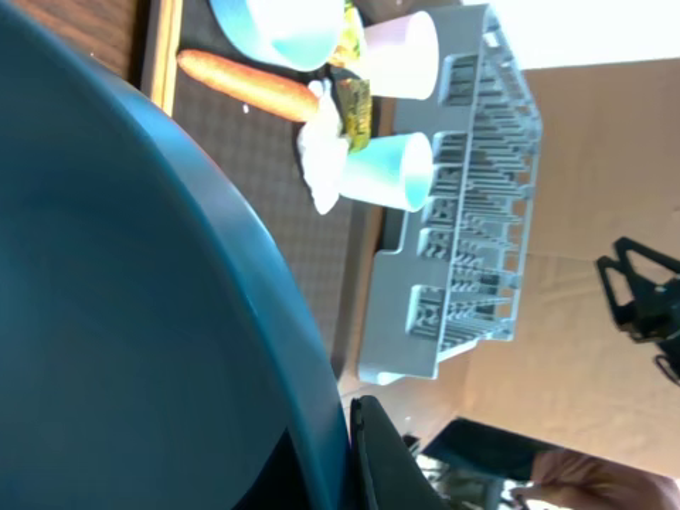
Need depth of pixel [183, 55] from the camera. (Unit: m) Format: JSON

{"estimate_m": 0.296}

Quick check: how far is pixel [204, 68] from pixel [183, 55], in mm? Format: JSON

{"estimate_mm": 16}

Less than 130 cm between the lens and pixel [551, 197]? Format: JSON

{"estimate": true}

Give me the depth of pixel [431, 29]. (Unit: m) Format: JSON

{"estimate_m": 0.444}

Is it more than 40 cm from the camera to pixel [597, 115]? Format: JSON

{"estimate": true}

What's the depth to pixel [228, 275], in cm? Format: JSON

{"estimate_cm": 6.5}

